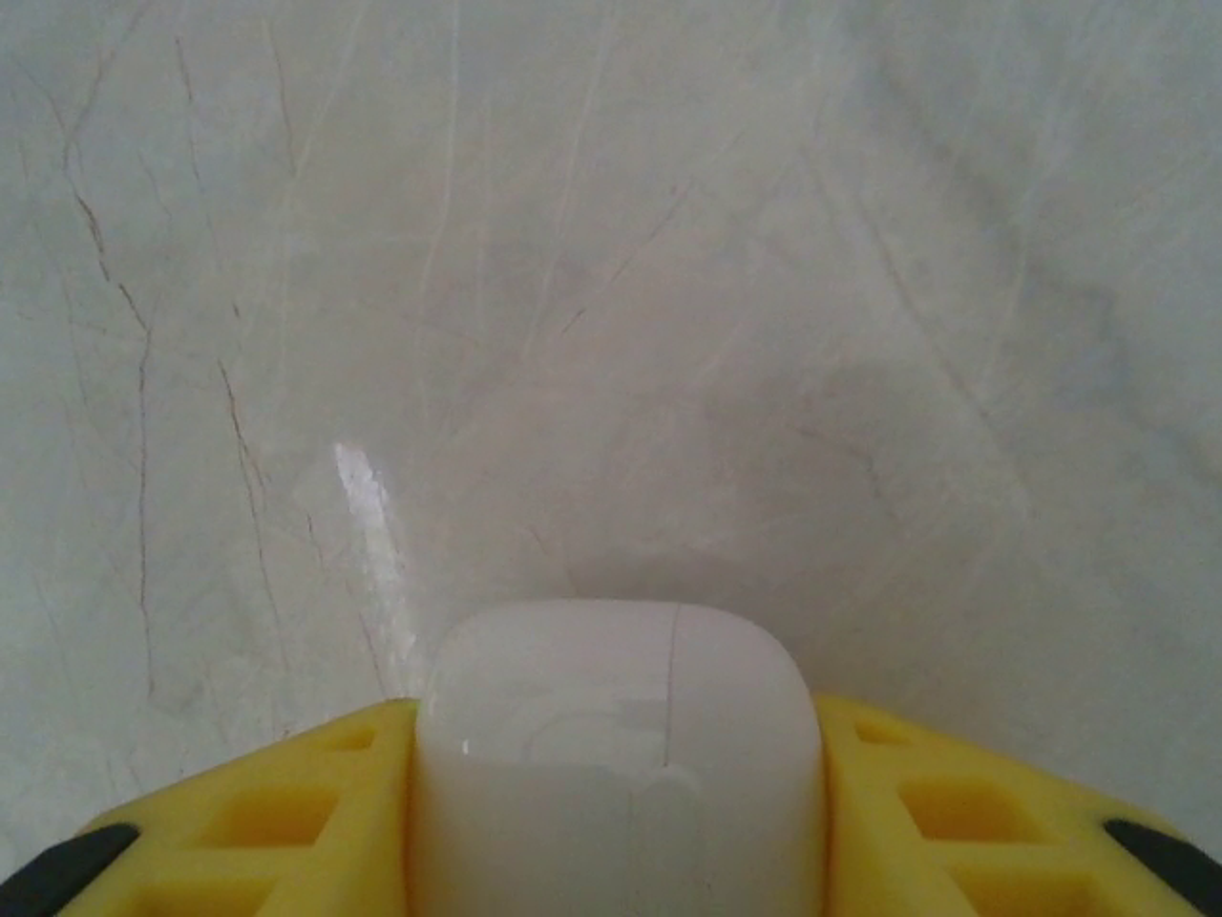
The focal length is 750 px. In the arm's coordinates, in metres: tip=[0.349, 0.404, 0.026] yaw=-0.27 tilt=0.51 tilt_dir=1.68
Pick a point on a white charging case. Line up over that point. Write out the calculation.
White charging case: at (619, 717)
Spot straight below the gripper: (614, 744)
Offset right in the picture ≈ 0.005 m
Offset up in the picture ≈ 0.011 m
Picture right, in the arm's axes = (cos(yaw), sin(yaw)) = (cos(-0.27), sin(-0.27)) = (0.964, -0.267)
Picture up, in the arm's axes = (-sin(yaw), cos(yaw)) = (0.267, 0.964)
Move = offset right · picture right + offset up · picture up = 0.005 · (0.964, -0.267) + 0.011 · (0.267, 0.964) = (0.008, 0.009) m
Target = tip + move = (0.349, 0.404) + (0.008, 0.009) = (0.357, 0.413) m
Length of the move = √(0.008² + 0.009²) = 0.012 m
Lined up before moving (within 0.02 m)? 0.012 < 0.02, so yes
